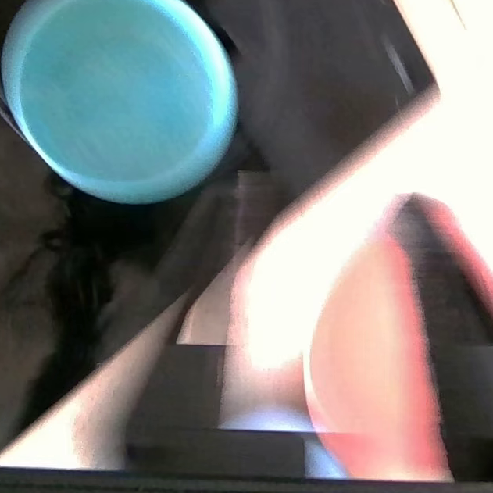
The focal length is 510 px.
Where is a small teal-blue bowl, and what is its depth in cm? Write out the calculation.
Location: (117, 73)
Endpoints: (41, 155), (198, 17)
Size in the image = √((198 − 41)² + (155 − 17)²) = 209 px
Actual size ≈ 11.9 cm
Depth = focal length × actual size / size in the image = 510 × 11.9 / 209 = 29.0 cm
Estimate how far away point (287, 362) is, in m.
0.373
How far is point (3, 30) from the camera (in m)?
0.318
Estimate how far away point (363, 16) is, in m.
0.402
